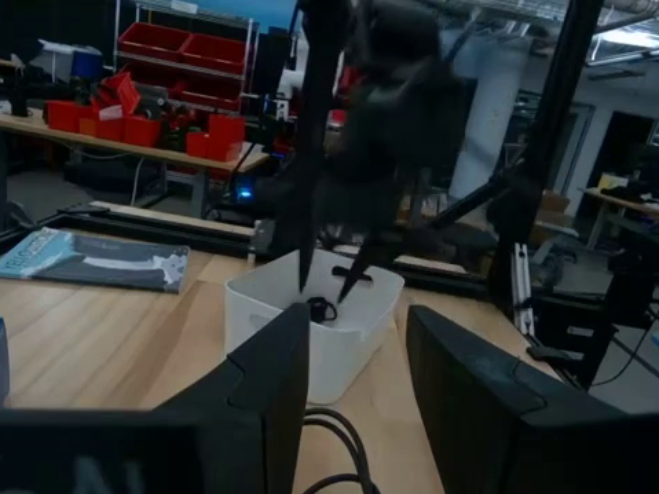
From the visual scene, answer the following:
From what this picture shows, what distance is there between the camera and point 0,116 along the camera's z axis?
243.9cm

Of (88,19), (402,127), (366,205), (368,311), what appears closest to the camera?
(402,127)

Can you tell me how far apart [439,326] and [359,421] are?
1.088ft

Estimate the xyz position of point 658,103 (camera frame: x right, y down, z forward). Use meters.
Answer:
(3.191, -1.388, 4.321)

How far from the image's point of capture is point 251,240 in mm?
787

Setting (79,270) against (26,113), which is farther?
(26,113)

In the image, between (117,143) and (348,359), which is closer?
(348,359)

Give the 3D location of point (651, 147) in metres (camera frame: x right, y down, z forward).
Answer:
(3.169, -0.974, 4.380)

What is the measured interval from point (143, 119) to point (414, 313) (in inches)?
101.60

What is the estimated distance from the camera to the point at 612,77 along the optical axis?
14.440 feet

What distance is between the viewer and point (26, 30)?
13.805ft

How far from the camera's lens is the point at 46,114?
8.198 feet

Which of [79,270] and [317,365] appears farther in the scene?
[79,270]

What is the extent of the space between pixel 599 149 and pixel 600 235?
3.144 ft

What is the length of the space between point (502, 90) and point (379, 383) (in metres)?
4.35

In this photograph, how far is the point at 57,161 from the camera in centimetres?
370.4

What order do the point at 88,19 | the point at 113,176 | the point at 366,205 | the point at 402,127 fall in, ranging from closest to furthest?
the point at 402,127, the point at 366,205, the point at 113,176, the point at 88,19

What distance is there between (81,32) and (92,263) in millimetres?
4575

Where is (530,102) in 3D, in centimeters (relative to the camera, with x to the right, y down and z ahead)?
(190.0, -136.6, 422.3)

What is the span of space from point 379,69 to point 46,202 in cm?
344.9

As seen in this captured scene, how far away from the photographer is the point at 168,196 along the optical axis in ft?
11.55

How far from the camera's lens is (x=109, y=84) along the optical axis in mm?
2473

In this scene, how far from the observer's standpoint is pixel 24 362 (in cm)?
38.3
